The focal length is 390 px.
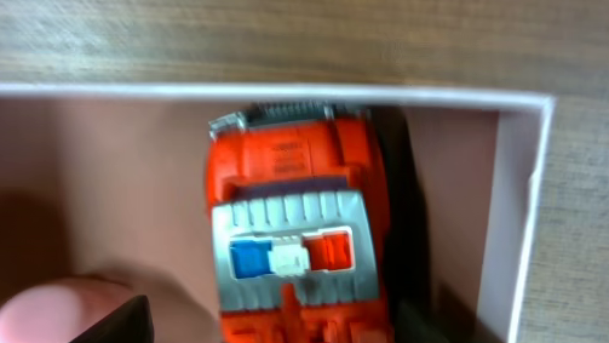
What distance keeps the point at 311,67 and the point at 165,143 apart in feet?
0.221

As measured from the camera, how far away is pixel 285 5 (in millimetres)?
149

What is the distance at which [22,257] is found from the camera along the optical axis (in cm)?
17.3

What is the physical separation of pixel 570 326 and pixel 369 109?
0.431 ft

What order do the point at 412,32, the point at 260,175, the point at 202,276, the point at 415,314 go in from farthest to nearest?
the point at 202,276, the point at 412,32, the point at 260,175, the point at 415,314

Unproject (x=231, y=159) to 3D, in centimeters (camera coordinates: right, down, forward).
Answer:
(-2.1, -0.4, 11.3)

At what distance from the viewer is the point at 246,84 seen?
0.156 meters

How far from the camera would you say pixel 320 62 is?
15.3 cm

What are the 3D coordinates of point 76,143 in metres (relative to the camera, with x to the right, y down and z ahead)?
(-0.096, -0.012, 0.161)

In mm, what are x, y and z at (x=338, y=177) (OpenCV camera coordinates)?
(9, 2, 107)

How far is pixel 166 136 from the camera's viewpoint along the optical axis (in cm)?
16.0

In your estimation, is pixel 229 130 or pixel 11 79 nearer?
pixel 229 130

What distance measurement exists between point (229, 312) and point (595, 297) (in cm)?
16.2

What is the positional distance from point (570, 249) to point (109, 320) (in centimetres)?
17.6

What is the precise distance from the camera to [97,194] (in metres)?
0.166

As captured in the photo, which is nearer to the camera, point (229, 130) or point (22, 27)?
point (229, 130)

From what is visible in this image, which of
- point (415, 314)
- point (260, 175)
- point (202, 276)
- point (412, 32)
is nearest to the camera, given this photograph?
point (415, 314)

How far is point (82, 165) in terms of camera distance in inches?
6.41

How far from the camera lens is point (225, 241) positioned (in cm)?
9.5

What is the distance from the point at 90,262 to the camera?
6.81 inches

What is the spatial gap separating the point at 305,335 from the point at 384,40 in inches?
4.31

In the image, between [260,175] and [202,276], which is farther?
[202,276]

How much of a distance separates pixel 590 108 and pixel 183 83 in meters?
0.159
